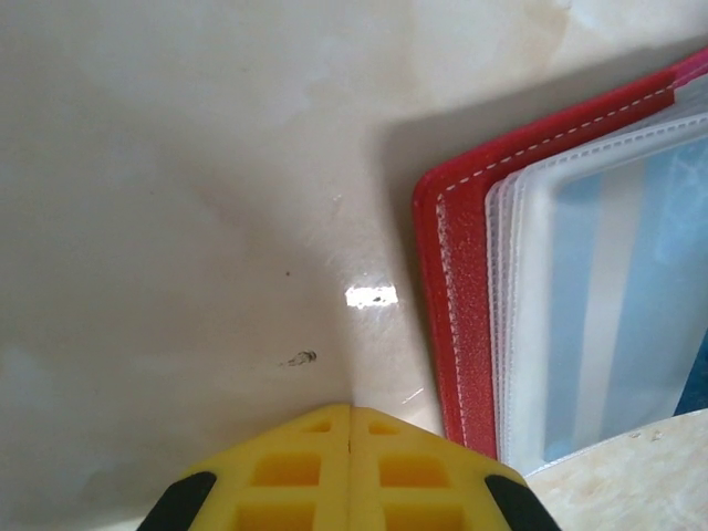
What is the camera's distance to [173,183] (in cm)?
6.1

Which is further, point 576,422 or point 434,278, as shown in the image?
point 576,422

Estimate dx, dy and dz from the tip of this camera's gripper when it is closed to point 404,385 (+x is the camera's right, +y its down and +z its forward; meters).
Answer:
(0.012, -0.009, 0.002)

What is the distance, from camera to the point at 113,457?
7.5cm

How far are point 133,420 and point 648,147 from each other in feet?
0.35

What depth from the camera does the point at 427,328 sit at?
91mm

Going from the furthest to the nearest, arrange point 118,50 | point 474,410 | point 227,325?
1. point 474,410
2. point 227,325
3. point 118,50

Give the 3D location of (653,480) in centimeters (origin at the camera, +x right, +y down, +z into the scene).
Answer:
(12.5, 8.6, 17.5)

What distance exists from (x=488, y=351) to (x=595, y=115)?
0.169ft

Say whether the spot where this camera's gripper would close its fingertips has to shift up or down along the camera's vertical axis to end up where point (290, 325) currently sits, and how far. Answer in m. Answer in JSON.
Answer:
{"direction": "up", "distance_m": 0.024}

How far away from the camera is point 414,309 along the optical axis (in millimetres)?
88

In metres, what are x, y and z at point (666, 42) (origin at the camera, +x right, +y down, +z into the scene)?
(0.064, -0.045, 0.086)

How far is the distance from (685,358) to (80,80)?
150 mm

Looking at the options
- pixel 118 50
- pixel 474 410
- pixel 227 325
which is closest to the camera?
pixel 118 50

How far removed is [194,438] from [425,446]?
0.04 metres

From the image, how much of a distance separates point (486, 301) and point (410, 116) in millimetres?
41

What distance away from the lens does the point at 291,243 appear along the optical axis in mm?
72

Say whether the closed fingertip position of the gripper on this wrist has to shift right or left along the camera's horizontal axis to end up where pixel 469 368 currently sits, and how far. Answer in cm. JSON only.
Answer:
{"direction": "right", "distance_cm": 2.6}

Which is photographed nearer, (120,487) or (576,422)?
(120,487)

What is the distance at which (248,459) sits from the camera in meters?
0.07

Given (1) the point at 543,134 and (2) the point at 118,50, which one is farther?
(1) the point at 543,134

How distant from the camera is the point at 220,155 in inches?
2.45

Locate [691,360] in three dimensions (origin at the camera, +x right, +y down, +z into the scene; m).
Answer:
(0.096, 0.025, 0.119)

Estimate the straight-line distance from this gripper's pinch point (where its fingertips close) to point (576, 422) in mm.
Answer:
67

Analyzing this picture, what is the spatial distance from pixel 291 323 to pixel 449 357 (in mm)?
36

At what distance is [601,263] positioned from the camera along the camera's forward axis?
0.306 feet

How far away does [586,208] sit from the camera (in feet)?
0.28
